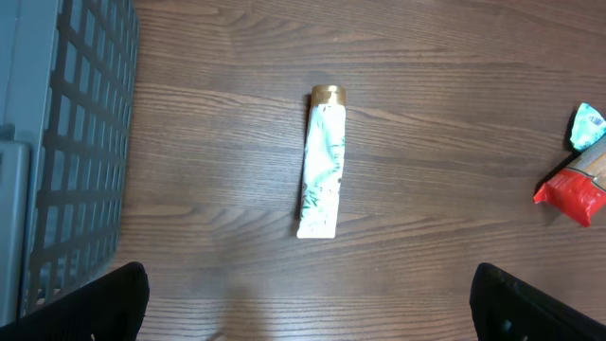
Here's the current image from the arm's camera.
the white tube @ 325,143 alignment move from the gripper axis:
right 2.8 centimeters, down 7.8 centimeters
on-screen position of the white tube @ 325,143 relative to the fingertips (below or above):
above
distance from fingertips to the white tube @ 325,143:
33.3 centimeters
